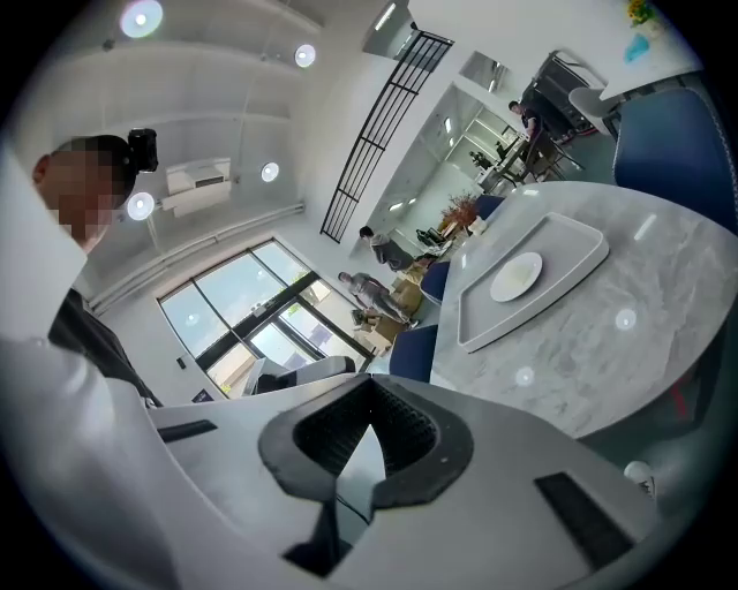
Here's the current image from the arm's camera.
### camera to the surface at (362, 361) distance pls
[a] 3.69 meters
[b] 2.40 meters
[a] 3.69 meters

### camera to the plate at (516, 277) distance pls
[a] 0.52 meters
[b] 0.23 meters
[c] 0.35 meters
[c] 0.35 meters

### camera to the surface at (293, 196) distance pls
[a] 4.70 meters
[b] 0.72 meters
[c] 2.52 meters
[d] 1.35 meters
[a] 4.70 meters

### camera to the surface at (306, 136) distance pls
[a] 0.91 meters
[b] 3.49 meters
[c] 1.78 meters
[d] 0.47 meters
[b] 3.49 meters

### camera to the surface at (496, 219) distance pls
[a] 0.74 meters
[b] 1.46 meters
[a] 0.74 meters

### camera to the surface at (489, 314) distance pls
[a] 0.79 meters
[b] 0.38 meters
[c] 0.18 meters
[b] 0.38 meters

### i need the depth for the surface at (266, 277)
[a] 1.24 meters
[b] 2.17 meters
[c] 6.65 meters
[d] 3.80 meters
[d] 3.80 meters

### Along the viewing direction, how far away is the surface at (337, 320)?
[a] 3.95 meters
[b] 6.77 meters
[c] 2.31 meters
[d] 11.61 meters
[a] 3.95 meters

